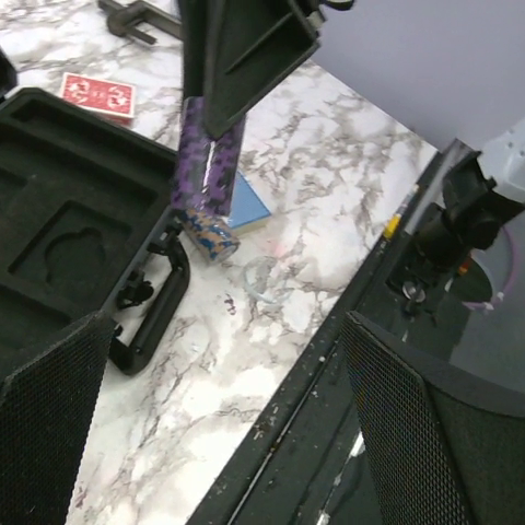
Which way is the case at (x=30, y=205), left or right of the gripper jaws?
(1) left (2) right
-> 1
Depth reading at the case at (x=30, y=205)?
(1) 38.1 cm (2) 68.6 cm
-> 1
